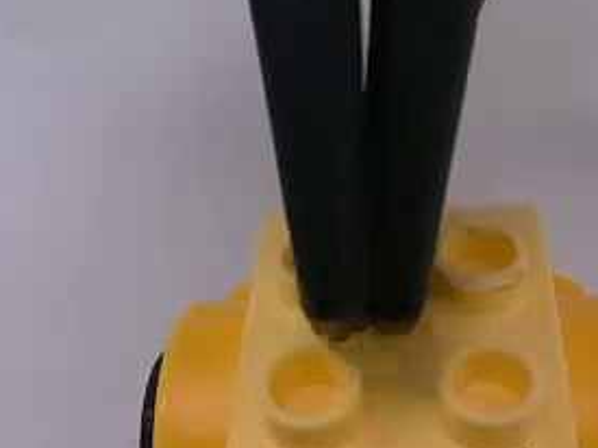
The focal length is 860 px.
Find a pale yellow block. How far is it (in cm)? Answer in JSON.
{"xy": [433, 433], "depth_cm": 8.1}
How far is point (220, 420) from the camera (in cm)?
9.2
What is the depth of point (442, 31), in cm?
6.1
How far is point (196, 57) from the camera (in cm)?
18.5
